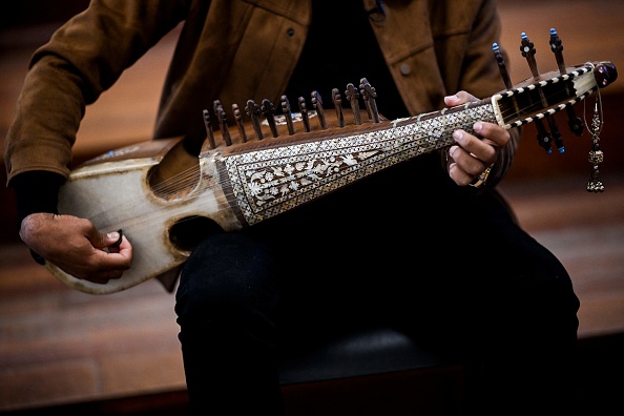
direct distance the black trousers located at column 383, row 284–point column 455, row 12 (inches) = 17.1
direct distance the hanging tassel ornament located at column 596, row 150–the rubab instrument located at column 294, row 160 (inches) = 15.7
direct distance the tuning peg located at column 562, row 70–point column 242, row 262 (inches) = 19.5
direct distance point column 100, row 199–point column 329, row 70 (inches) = 16.2
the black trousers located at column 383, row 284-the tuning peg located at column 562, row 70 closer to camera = tuning peg
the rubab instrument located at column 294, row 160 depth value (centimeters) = 166.7
